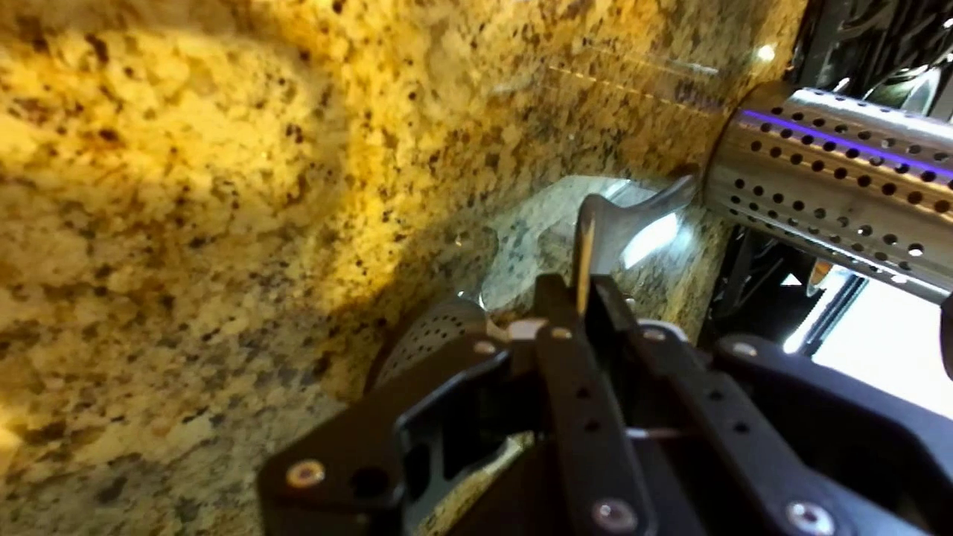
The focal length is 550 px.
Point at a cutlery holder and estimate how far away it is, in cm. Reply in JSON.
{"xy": [827, 174], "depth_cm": 38.6}
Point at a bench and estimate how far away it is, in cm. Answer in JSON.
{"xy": [187, 187], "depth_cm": 16.0}
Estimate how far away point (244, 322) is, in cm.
19.6
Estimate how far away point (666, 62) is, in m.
0.323
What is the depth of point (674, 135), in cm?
37.5
